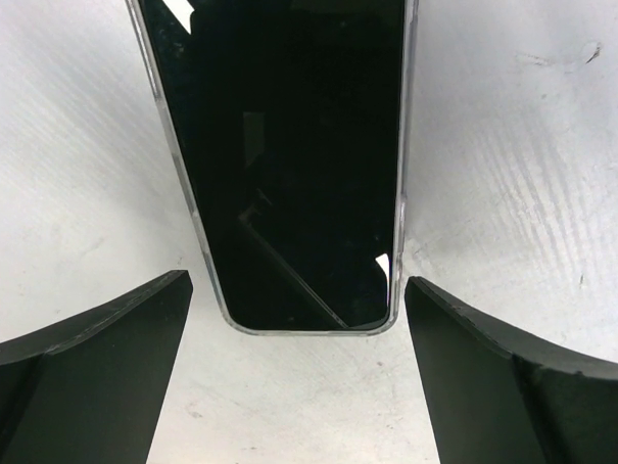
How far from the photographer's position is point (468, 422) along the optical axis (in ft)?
0.292

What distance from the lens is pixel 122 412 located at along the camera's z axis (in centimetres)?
9.9

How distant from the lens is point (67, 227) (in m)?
0.168

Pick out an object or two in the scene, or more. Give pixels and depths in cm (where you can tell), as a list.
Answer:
- thin clear plastic case (402, 137)
- single cased phone (291, 147): 12.8 cm
- white table (516, 137): 12.8 cm

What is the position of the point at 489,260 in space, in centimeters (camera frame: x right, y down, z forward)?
(7.2, 1.1, 16.0)

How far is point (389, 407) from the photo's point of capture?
233 millimetres

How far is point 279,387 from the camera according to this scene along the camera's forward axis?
23.0cm

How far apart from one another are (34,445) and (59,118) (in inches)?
4.30

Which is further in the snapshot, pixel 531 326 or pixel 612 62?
pixel 531 326

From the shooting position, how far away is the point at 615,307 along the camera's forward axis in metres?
0.170

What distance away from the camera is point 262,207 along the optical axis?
143 mm

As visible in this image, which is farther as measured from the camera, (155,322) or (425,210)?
(425,210)

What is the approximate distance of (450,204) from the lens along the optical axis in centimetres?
14.5

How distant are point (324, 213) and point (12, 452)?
10.4 cm

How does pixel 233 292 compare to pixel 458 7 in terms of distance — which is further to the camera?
pixel 233 292

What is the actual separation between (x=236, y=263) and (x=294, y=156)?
0.176ft

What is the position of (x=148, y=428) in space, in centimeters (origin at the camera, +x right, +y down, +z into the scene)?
(-4.7, 5.7, 11.5)

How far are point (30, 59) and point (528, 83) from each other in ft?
0.505
